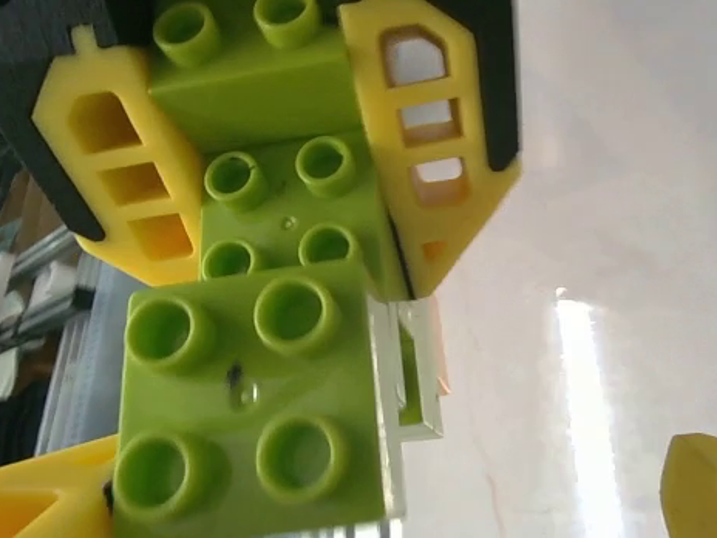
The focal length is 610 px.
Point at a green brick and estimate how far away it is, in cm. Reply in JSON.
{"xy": [271, 209], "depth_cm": 10.1}
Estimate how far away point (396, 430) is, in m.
0.078
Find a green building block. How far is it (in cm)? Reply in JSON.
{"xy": [260, 418], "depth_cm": 7.0}
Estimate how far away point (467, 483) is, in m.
0.340
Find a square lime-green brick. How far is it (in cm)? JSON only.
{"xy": [260, 93], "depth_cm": 9.4}
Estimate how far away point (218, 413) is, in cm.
7.1
